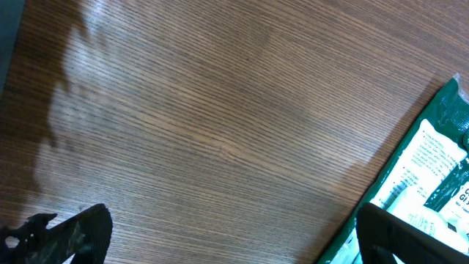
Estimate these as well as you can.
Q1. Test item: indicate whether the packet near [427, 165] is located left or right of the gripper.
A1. Right, no doubt.

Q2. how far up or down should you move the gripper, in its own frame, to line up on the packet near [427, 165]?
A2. The gripper should go 4.1 cm down.

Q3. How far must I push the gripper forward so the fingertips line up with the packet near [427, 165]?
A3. 9.8 cm from the fingertips.

